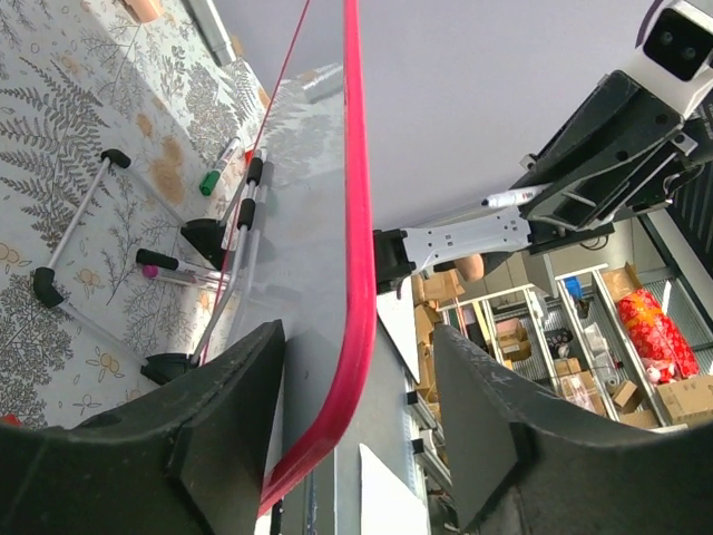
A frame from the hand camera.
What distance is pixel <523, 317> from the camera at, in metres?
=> 4.498 m
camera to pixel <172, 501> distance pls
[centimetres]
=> 5.4 cm
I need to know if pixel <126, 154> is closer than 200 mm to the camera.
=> Nope
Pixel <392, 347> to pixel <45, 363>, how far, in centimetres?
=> 83.6 cm
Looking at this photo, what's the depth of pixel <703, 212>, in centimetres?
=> 398.5 cm
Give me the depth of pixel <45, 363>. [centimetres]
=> 28.9 cm
